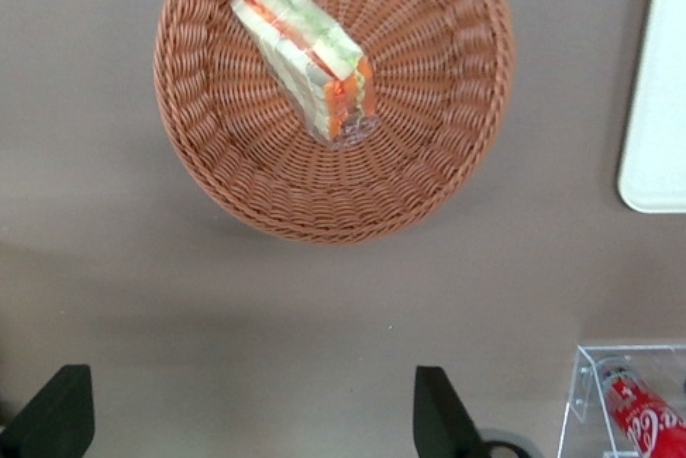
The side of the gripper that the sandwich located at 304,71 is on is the right.
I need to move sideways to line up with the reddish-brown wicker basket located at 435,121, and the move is 140 millimeters to the right.
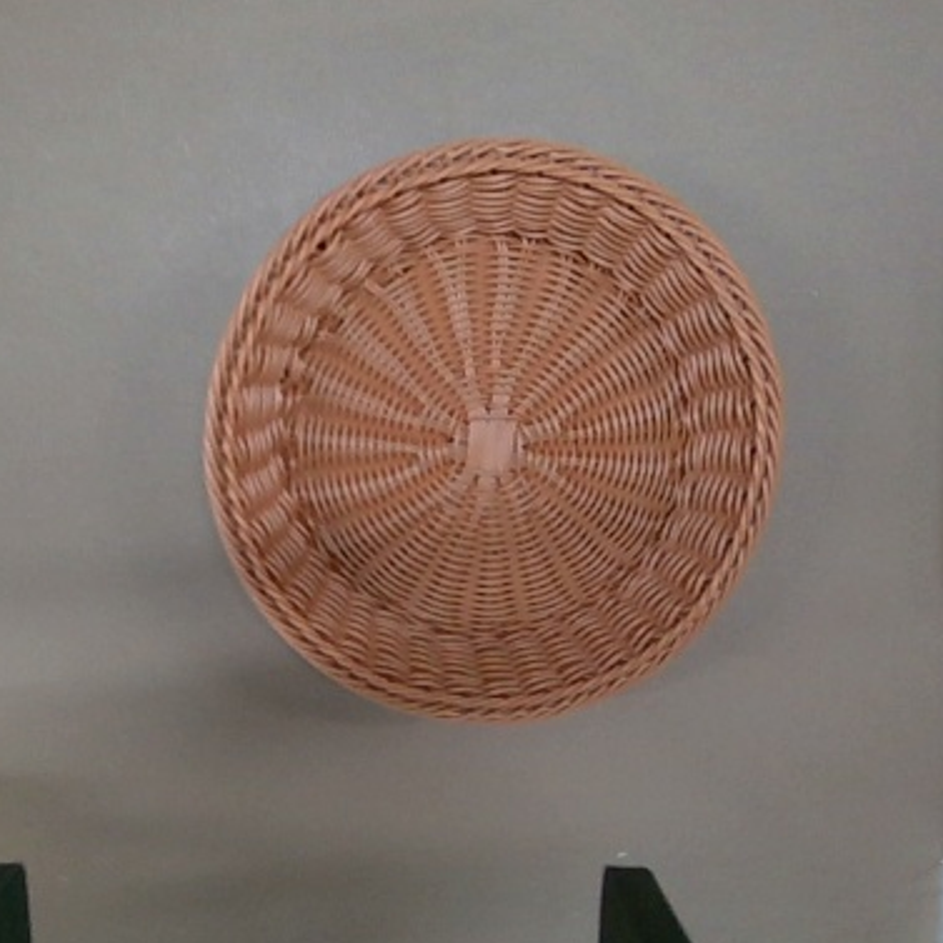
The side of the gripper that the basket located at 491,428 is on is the right.
